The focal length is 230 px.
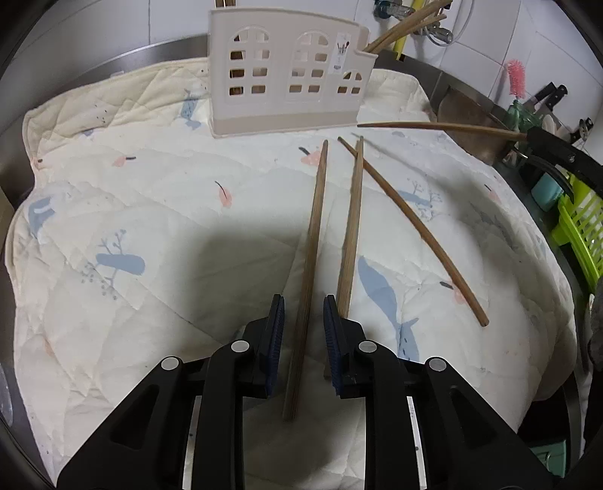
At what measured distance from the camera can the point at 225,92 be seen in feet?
0.598

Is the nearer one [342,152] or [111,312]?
[111,312]

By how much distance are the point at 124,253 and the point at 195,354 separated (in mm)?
88

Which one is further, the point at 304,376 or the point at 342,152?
the point at 342,152

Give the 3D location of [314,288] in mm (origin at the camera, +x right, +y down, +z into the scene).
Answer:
(7, 27, 138)

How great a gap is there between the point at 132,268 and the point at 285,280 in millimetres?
104

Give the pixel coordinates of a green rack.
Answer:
[580, 226]

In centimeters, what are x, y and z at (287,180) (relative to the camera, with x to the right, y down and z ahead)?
(-1.3, -5.3, 19.1)

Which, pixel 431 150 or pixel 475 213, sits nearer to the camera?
pixel 475 213

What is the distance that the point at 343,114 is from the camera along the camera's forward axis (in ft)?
0.851

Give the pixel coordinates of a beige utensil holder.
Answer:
[286, 75]

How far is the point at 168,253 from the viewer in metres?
0.136

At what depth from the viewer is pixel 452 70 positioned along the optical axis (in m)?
0.386

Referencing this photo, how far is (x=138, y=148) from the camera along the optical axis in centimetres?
19.4

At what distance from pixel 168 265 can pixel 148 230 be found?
37 millimetres

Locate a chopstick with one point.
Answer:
[433,126]

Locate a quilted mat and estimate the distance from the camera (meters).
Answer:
(151, 211), 0.151 meters

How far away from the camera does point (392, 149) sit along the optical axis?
25.9cm

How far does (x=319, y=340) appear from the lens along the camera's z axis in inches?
4.73

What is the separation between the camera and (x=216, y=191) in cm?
17.3

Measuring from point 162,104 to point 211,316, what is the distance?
0.269 m
